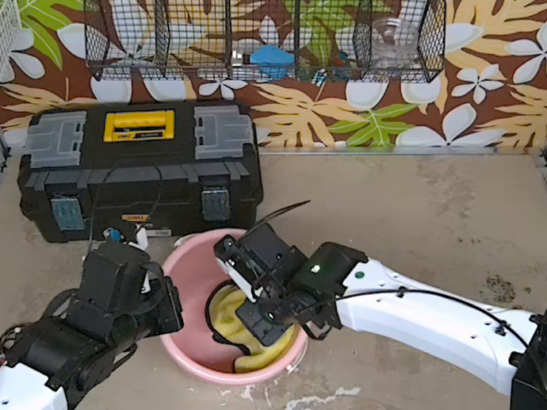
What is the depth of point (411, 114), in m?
1.203
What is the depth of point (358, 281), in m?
0.588
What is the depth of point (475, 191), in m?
1.177
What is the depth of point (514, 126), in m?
1.230
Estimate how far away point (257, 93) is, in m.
1.160
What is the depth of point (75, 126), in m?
1.020
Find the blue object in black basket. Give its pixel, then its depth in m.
(274, 60), 0.963 m
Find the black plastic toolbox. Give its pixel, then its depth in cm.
(125, 167), 96.6 cm
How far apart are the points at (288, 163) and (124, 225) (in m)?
0.375
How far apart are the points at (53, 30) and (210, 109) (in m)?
0.316
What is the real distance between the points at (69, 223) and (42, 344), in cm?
47.3
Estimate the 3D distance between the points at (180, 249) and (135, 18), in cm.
43.3
